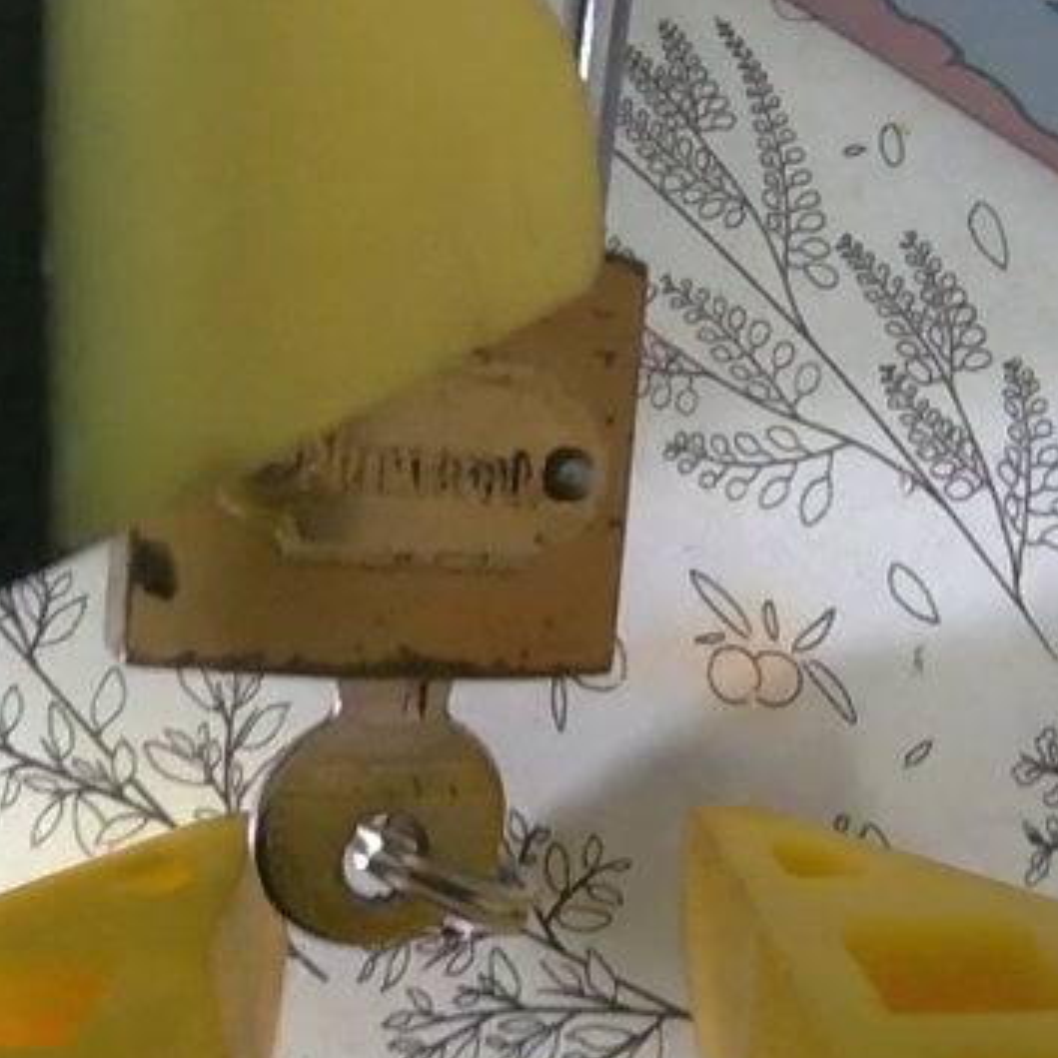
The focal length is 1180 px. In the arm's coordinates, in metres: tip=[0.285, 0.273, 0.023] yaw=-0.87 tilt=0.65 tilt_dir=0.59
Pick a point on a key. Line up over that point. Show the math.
Key: pixel (391, 768)
Going straight down, the gripper lands at: (485, 867)
Offset right in the image ≈ -0.008 m
Offset up in the image ≈ 0.009 m
Image right, in the arm's axes = (cos(yaw), sin(yaw)) = (cos(-0.87), sin(-0.87)) = (0.645, -0.764)
Image up, in the arm's axes = (-sin(yaw), cos(yaw)) = (0.764, 0.645)
Move = offset right × image right + offset up × image up = -0.008 × (0.645, -0.764) + 0.009 × (0.764, 0.645) = (0.002, 0.012) m
New position = tip + move = (0.285, 0.273) + (0.002, 0.012) = (0.287, 0.285) m
Distance to move = √(0.002² + 0.012²) = 0.012 m
Lined up already (within 0.02 m)? 0.012 < 0.02, so yes
